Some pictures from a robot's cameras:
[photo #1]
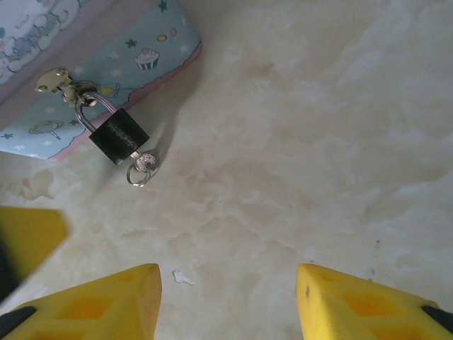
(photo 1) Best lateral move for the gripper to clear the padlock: right.
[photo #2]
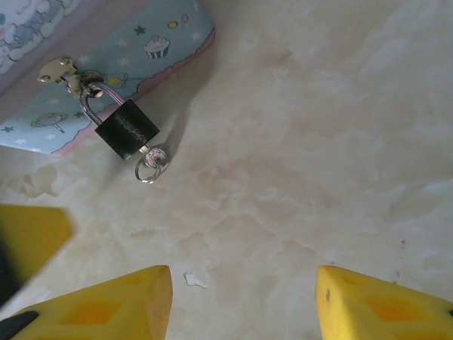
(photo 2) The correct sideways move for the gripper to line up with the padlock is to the left.
